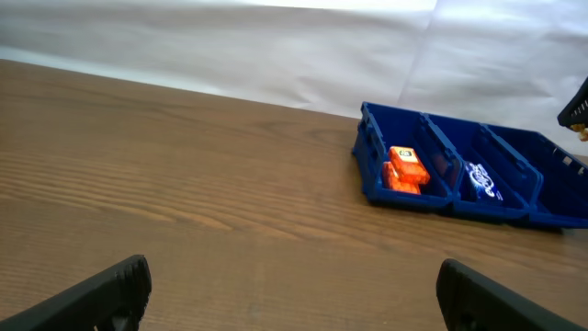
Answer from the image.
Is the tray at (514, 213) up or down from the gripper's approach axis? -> down
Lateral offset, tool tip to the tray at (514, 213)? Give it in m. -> right: 0.268 meters
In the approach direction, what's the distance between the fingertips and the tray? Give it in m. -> 0.250 meters
